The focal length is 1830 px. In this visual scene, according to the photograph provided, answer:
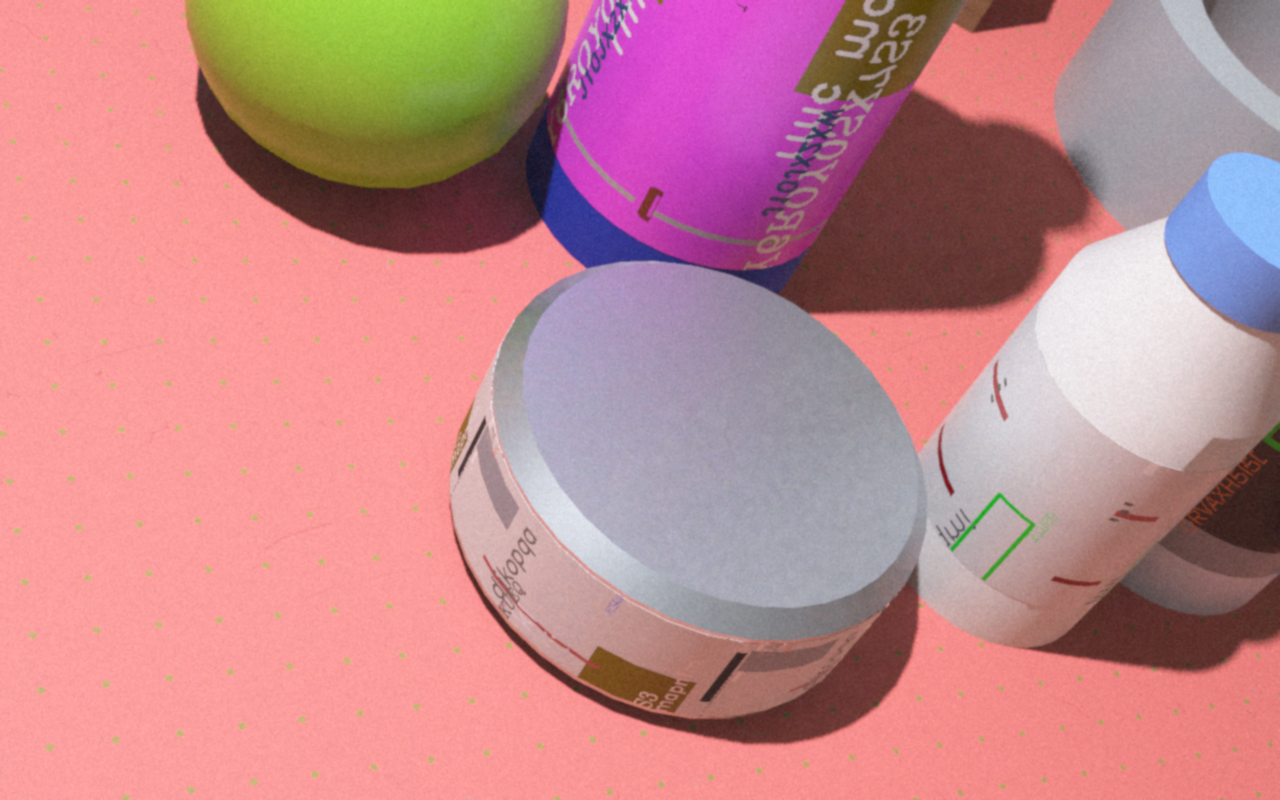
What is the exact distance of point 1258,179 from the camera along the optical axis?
315mm

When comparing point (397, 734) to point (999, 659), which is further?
point (999, 659)

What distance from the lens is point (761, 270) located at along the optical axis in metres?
0.391

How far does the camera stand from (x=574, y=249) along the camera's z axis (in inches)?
15.43

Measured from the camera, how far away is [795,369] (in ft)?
1.130

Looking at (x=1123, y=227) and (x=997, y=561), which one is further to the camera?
(x=1123, y=227)

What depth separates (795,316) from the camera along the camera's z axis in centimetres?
35.4

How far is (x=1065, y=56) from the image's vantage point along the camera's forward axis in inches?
20.46

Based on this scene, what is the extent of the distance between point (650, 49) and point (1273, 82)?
25.1cm

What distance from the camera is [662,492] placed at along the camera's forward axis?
0.313 m

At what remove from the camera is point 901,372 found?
0.409 meters

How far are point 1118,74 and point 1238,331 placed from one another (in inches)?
6.97

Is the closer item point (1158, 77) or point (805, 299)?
point (805, 299)

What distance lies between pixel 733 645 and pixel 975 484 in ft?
0.227

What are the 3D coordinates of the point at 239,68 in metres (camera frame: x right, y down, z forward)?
(-0.075, -0.062, 0.343)

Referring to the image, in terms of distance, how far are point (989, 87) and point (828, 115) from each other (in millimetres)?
155

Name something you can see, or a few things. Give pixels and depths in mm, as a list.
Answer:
- bottle (1107, 413): 322 mm

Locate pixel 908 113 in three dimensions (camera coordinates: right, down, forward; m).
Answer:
(0.069, -0.074, 0.473)
